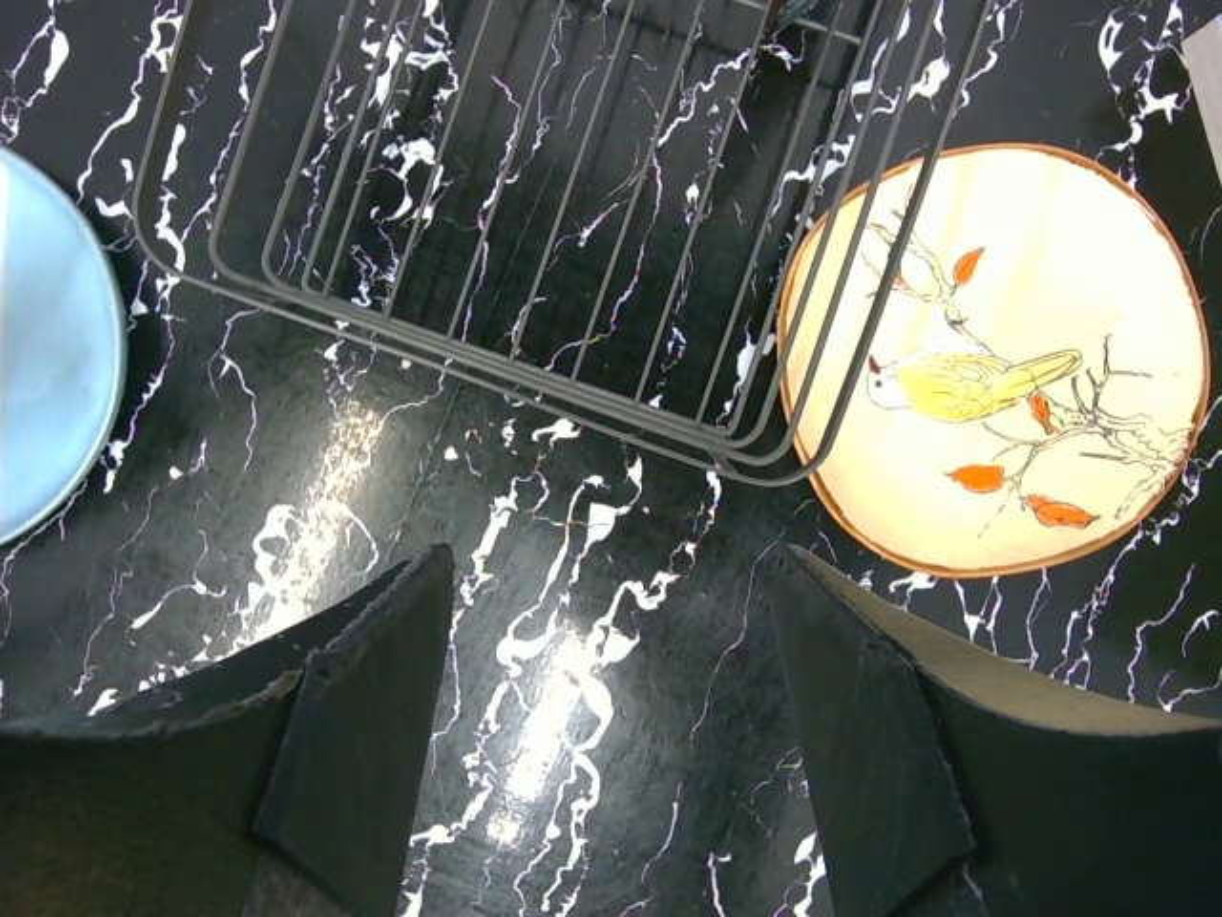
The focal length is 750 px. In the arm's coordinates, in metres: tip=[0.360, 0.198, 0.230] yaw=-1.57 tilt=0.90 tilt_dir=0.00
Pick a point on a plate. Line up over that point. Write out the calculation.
Plate: pixel (62, 304)
Going straight down, the gripper lands at: (618, 521)
Gap right in the image ≈ -0.269 m
Gap up in the image ≈ 0.108 m
Image right, in the arm's axes = (cos(yaw), sin(yaw)) = (cos(-1.57), sin(-1.57)) = (0.001, -1.000)
Image up, in the arm's axes = (-sin(yaw), cos(yaw)) = (1.000, 0.001)
Move = gap right · image right + gap up · image up = -0.269 · (0.001, -1.000) + 0.108 · (1.000, 0.001) = (0.108, 0.269) m
Goal = tip + move = (0.360, 0.198) + (0.108, 0.269) = (0.468, 0.467) m
Length of the move = √(0.108² + 0.269²) = 0.290 m
Lined up before moving (within 0.02 m)? 0.290 ≥ 0.02, so no
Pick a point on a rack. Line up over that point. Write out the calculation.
Rack: pixel (554, 201)
Going straight down, the gripper lands at: (618, 521)
Gap right in the image ≈ -0.029 m
Gap up in the image ≈ 0.156 m
Image right, in the arm's axes = (cos(yaw), sin(yaw)) = (cos(-1.57), sin(-1.57)) = (0.001, -1.000)
Image up, in the arm's axes = (-sin(yaw), cos(yaw)) = (1.000, 0.001)
Move = gap right · image right + gap up · image up = -0.029 · (0.001, -1.000) + 0.156 · (1.000, 0.001) = (0.156, 0.029) m
Goal = tip + move = (0.360, 0.198) + (0.156, 0.029) = (0.516, 0.227) m
Length of the move = √(0.156² + 0.029²) = 0.159 m
Lined up before moving (within 0.02 m)? 0.159 ≥ 0.02, so no
